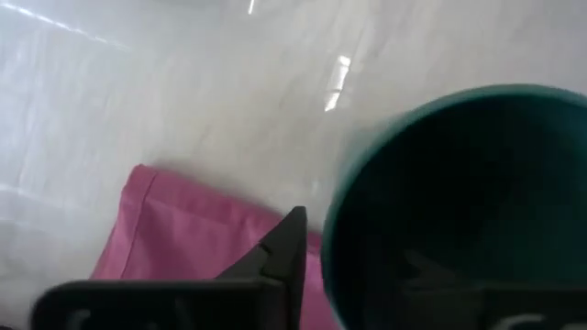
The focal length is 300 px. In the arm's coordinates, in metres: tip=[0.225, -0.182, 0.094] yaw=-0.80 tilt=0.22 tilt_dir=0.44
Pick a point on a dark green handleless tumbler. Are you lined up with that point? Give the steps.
Dark green handleless tumbler: pixel (459, 196)
Going straight down, the gripper lands at: (302, 177)
Offset right in the picture ≈ 0.067 m
Offset up in the picture ≈ 0.002 m
Picture right, in the arm's axes = (cos(yaw), sin(yaw)) = (cos(-0.80), sin(-0.80)) = (0.697, -0.717)
Picture up, in the arm's axes = (-sin(yaw), cos(yaw)) = (0.717, 0.697)
Move = offset right × picture right + offset up × picture up = 0.067 × (0.697, -0.717) + 0.002 × (0.717, 0.697) = (0.048, -0.047) m
Target = tip + move = (0.225, -0.182) + (0.048, -0.047) = (0.273, -0.229) m
Length of the move = √(0.048² + (-0.047)²) = 0.067 m
Lined up (within 0.02 m)? 0.067 ≥ 0.02, so no
